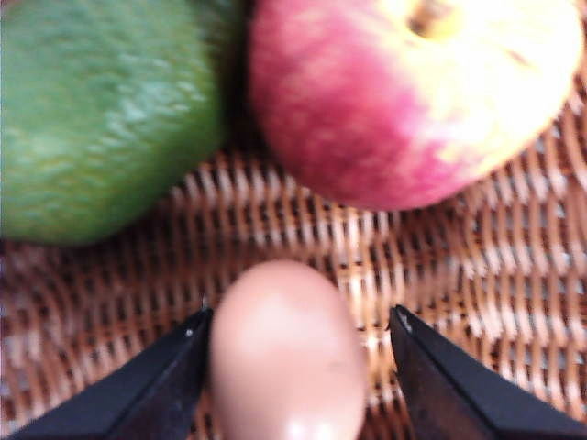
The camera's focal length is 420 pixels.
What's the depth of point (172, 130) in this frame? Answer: Approximately 93mm.
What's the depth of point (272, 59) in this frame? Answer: Approximately 79mm.
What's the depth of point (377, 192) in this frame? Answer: Approximately 87mm.
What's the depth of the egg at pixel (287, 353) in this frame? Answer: Approximately 101mm.
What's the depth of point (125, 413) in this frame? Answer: Approximately 75mm.
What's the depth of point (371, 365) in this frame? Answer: Approximately 145mm.
